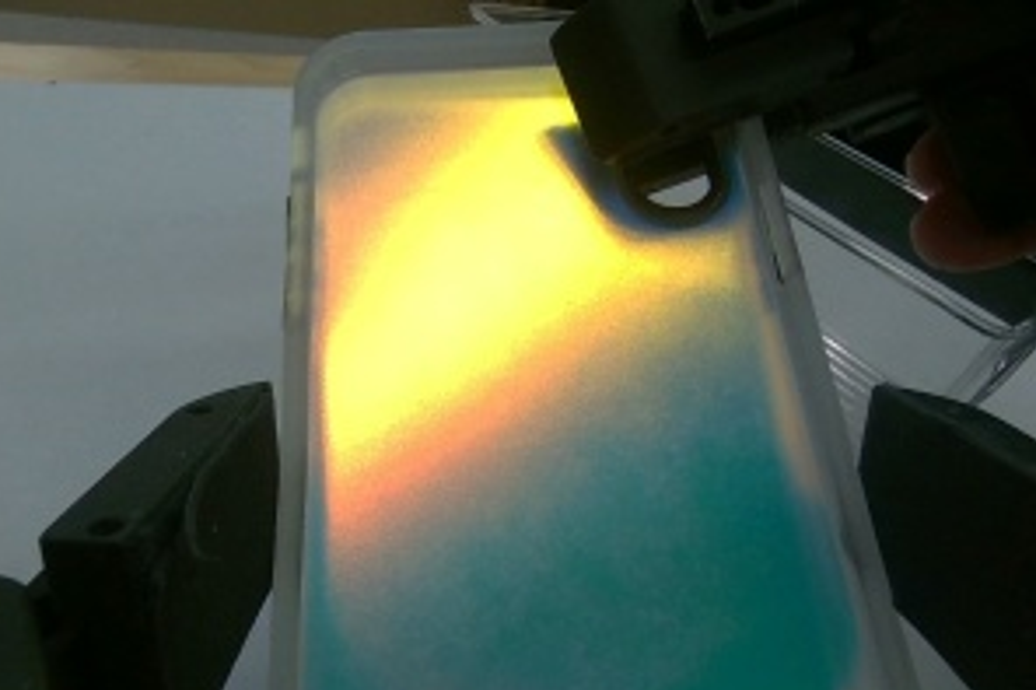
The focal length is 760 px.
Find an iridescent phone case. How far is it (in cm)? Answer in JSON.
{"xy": [589, 656], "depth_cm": 8.1}
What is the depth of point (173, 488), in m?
0.07
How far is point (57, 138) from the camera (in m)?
0.30
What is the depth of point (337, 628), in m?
0.08
